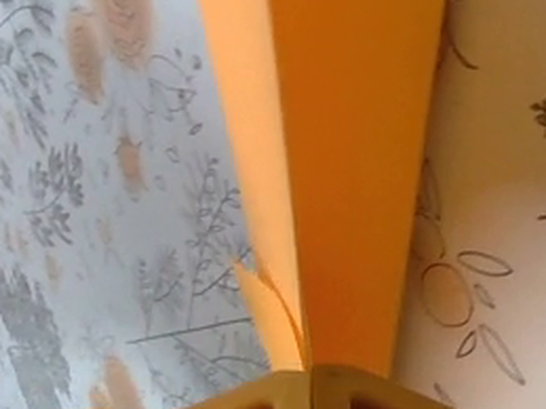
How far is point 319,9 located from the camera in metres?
0.115

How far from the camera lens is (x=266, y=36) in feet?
0.386

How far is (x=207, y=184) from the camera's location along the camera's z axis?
0.204 meters

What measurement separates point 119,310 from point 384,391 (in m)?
0.223

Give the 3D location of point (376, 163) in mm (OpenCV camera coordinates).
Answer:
(15, -6, 123)

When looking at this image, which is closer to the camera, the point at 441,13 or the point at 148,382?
the point at 441,13

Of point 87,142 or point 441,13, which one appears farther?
point 87,142

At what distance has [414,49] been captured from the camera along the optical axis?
11.6 cm

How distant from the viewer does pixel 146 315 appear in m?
0.273

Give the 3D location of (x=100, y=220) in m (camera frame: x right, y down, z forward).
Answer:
(-0.058, 0.005, 0.287)

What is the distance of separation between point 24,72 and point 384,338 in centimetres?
22.7

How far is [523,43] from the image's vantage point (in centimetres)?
10.6

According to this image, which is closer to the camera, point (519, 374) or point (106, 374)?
point (519, 374)

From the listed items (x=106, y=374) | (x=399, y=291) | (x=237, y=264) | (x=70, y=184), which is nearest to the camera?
(x=399, y=291)

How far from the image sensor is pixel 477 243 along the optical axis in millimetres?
127

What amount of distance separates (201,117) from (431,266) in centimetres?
7.8

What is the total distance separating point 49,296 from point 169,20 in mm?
220

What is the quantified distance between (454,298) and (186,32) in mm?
91

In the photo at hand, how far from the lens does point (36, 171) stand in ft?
1.122

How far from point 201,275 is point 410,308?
89 mm

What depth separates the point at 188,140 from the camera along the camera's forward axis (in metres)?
0.206

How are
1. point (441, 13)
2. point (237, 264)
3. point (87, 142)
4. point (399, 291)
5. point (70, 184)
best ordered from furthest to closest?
1. point (70, 184)
2. point (87, 142)
3. point (237, 264)
4. point (399, 291)
5. point (441, 13)

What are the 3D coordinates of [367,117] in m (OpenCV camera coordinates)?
(0.014, -0.013, 0.120)
